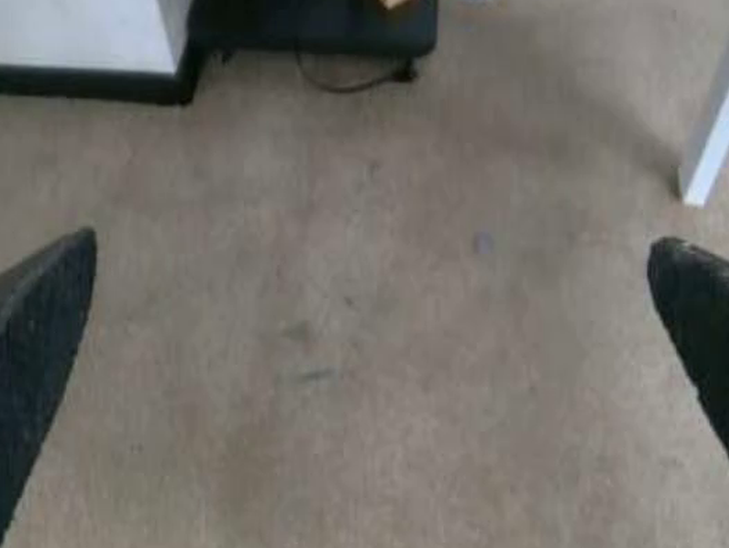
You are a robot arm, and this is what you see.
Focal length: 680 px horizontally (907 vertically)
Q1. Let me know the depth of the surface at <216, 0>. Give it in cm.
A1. 120.8 cm

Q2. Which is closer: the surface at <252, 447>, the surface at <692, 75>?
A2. the surface at <252, 447>

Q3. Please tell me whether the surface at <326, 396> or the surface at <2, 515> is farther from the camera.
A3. the surface at <326, 396>

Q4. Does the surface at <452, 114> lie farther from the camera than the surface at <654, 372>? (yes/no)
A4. yes

